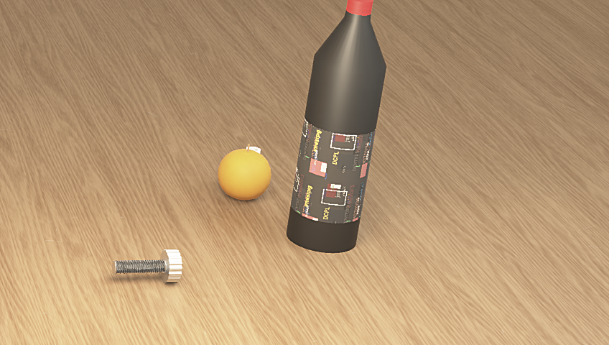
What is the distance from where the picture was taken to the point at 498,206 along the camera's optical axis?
8.159 ft

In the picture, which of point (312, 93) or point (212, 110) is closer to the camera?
point (312, 93)

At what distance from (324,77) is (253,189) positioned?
226 millimetres

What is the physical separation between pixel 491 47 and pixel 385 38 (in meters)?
0.190

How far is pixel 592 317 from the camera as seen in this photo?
2.196 metres

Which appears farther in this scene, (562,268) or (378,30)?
(378,30)

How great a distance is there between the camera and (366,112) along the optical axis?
86.60 inches

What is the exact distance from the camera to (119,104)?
8.657ft

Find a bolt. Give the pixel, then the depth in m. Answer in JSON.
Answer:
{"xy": [161, 266], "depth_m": 2.095}

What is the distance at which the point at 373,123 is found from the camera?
7.279 ft

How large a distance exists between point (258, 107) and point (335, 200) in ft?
1.680

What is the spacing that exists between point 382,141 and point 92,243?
0.614 m

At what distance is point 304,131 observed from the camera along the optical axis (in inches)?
87.79

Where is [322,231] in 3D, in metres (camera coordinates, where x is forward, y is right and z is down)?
(2.245, 0.022, 0.071)

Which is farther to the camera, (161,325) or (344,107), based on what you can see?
(344,107)

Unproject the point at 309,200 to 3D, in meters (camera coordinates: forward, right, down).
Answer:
(2.238, 0.007, 0.033)

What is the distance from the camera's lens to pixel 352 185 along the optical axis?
2.231 metres

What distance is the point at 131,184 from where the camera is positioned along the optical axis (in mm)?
2368
